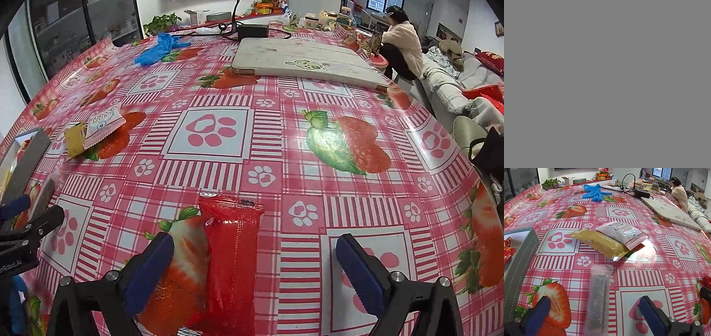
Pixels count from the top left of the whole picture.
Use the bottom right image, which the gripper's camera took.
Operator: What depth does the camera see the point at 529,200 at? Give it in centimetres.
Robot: It's 35.1 cm away.
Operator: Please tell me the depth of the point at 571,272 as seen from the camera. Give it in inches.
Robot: The depth is 5.1 in.
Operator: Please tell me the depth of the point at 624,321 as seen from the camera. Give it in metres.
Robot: Approximately 0.092 m.
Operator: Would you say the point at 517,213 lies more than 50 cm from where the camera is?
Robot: no
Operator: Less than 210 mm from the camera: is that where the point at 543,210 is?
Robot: no
